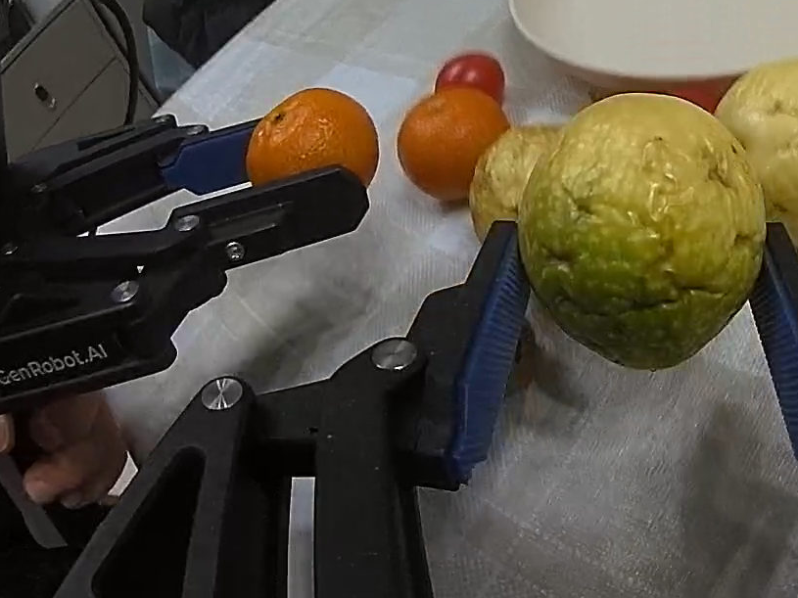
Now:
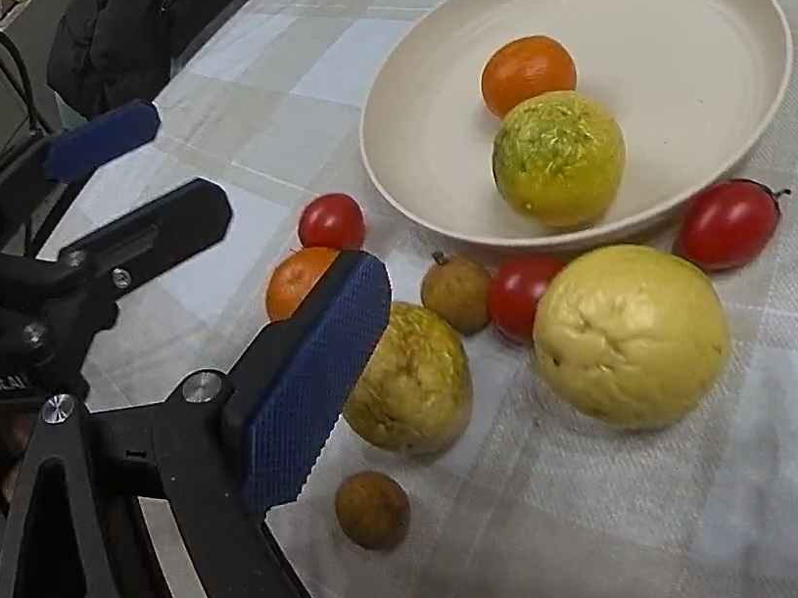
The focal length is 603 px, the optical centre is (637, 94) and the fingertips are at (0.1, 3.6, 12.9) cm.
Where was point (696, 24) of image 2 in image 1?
out of view
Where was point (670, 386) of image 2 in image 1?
out of view
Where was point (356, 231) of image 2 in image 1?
[499, 87]
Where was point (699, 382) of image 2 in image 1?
out of view
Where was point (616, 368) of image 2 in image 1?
out of view
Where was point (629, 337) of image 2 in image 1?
out of view
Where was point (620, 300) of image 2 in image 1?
out of view
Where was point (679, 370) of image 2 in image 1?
out of view
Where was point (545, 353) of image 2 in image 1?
[731, 138]
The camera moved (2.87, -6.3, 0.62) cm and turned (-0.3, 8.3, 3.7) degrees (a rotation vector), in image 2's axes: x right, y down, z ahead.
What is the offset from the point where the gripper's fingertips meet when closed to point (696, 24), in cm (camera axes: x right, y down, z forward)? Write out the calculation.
Match in image 1: out of view, so can't triangulate
Depth ≈ 33.6 cm
Right of the camera = (x − centre x) × depth ÷ focal length = (696 − 637) × 33.6 ÷ 603 = 3.3 cm
Down from the camera = (y − centre y) × depth ÷ focal length = (24 − 94) × 33.6 ÷ 603 = -3.9 cm
Offset = (right, down, depth) − fingertips = (3.3, -3.9, 33.6) − (0.1, 3.6, 12.9) = (3.2, -7.5, 20.7) cm
Would closing now pinch that exact spot? no
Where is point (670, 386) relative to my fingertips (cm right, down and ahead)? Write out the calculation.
Match in image 1: out of view, so can't triangulate
Depth ≈ 15.6 cm
Right of the camera ≈ 0.9 cm
Down from the camera ≈ 8.3 cm
Offset = (right, down, depth) − fingertips = (0.9, 8.3, 15.6) − (0.1, 3.6, 12.9) = (0.8, 4.7, 2.7) cm
Would closing now pinch that exact spot? no
